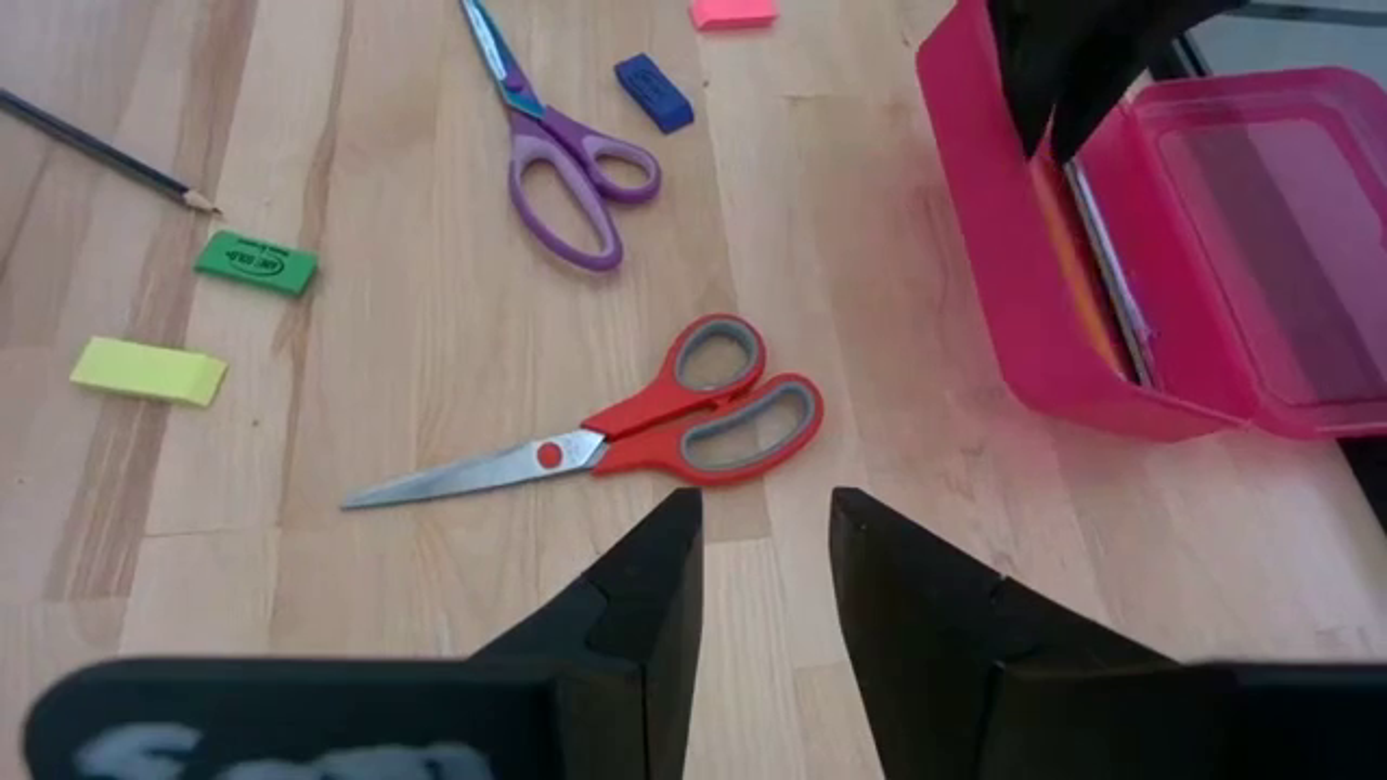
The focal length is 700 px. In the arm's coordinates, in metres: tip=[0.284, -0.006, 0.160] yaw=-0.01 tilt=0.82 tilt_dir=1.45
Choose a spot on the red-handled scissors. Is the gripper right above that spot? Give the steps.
Red-handled scissors: at (642, 434)
Where the gripper would land: (668, 646)
Error right in the image ≈ -0.014 m
Error up in the image ≈ 0.081 m
Image right, in the arm's axes = (cos(yaw), sin(yaw)) = (cos(-0.01), sin(-0.01)) = (1.000, -0.010)
Image up, in the arm's axes = (-sin(yaw), cos(yaw)) = (0.010, 1.000)
Move = error right * image right + error up * image up = -0.014 * (1.000, -0.010) + 0.081 * (0.010, 1.000) = (-0.013, 0.081) m
Target = tip + move = (0.284, -0.006) + (-0.013, 0.081) = (0.271, 0.075) m
Distance to move = sqrt((-0.013)^2 + 0.081^2) = 0.082 m
Lined up (within 0.02 m)? 0.082 >= 0.02, so no
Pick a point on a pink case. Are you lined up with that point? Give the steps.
Pink case: at (1260, 293)
Where the gripper would land: (668, 646)
Error right in the image ≈ 0.314 m
Error up in the image ≈ 0.184 m
Image right, in the arm's axes = (cos(yaw), sin(yaw)) = (cos(-0.01), sin(-0.01)) = (1.000, -0.010)
Image up, in the arm's axes = (-sin(yaw), cos(yaw)) = (0.010, 1.000)
Move = error right * image right + error up * image up = 0.314 * (1.000, -0.010) + 0.184 * (0.010, 1.000) = (0.316, 0.181) m
Target = tip + move = (0.284, -0.006) + (0.316, 0.181) = (0.600, 0.175) m
Distance to move = sqrt(0.316^2 + 0.181^2) = 0.364 m
Lined up (within 0.02 m)? 0.364 >= 0.02, so no
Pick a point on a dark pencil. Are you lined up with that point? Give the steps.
Dark pencil: at (46, 122)
Where the gripper would land: (668, 646)
Error right in the image ≈ -0.287 m
Error up in the image ≈ 0.216 m
Image right, in the arm's axes = (cos(yaw), sin(yaw)) = (cos(-0.01), sin(-0.01)) = (1.000, -0.010)
Image up, in the arm's axes = (-sin(yaw), cos(yaw)) = (0.010, 1.000)
Move = error right * image right + error up * image up = -0.287 * (1.000, -0.010) + 0.216 * (0.010, 1.000) = (-0.285, 0.219) m
Target = tip + move = (0.284, -0.006) + (-0.285, 0.219) = (-0.001, 0.213) m
Distance to move = sqrt((-0.285)^2 + 0.219^2) = 0.359 m
Lined up (within 0.02 m)? 0.359 >= 0.02, so no
